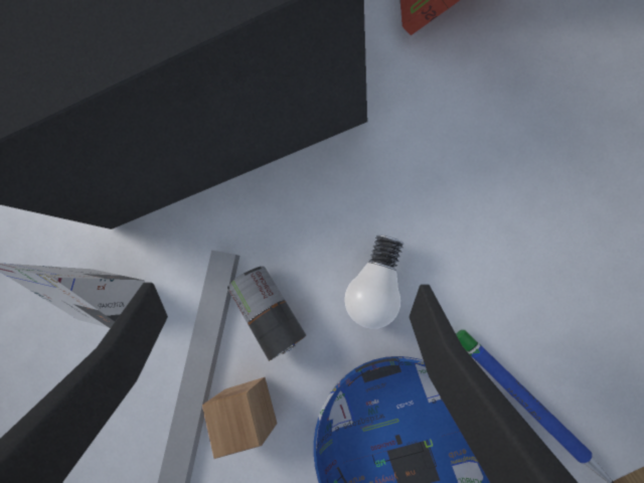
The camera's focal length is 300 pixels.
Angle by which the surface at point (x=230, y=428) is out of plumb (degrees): 90
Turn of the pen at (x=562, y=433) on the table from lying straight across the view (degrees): 46
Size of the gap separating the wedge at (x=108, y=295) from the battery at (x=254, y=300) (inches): 2.8
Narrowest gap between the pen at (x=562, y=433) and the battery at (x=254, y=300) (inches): 3.3
